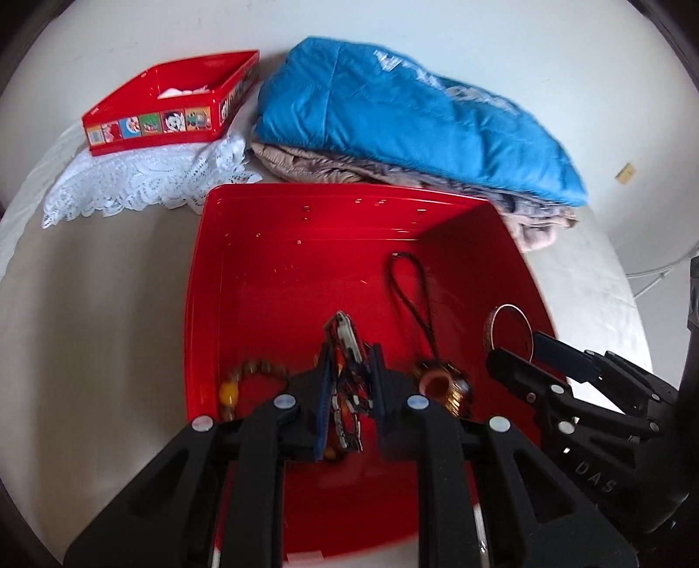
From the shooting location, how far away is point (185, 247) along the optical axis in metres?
0.205

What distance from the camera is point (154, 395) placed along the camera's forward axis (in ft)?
0.472

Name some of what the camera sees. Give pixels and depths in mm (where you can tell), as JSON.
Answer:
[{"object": "silver wristwatch", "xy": [345, 341], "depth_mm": 105}, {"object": "big red box", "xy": [306, 244], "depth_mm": 233}, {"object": "brown bead bracelet", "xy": [243, 372]}, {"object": "smaller red tin", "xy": [175, 100], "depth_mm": 196}]

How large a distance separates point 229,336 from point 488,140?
12.86 inches

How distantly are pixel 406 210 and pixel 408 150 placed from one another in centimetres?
6.9

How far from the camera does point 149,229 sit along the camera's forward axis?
20.4 centimetres

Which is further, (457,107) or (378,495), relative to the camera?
(457,107)

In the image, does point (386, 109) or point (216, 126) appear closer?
point (386, 109)

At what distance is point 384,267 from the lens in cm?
24.0

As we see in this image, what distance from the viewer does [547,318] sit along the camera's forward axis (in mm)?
173

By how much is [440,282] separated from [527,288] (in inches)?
3.32

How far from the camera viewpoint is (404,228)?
0.248m

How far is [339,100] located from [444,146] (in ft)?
0.380

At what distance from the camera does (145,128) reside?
21.0 cm

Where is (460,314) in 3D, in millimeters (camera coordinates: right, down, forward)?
(102, 25, 235)

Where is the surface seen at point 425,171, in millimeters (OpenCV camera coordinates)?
(78, -122, 254)

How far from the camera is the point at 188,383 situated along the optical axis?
0.104 m

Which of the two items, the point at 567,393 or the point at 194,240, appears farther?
the point at 194,240
